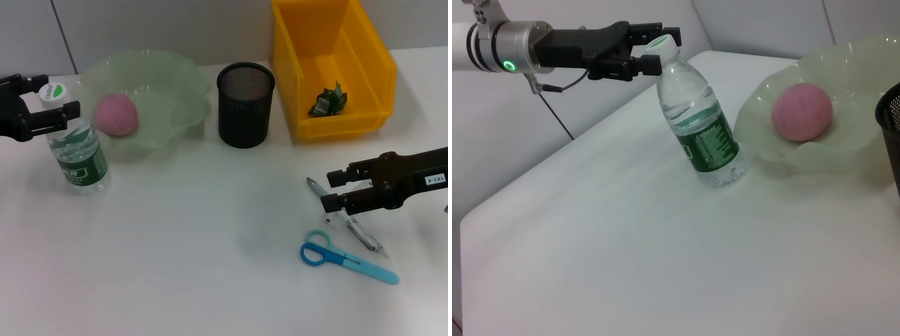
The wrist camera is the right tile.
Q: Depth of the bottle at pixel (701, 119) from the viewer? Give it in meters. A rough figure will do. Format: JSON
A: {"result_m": 0.44}
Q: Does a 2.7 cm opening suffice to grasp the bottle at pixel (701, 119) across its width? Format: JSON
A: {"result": false}
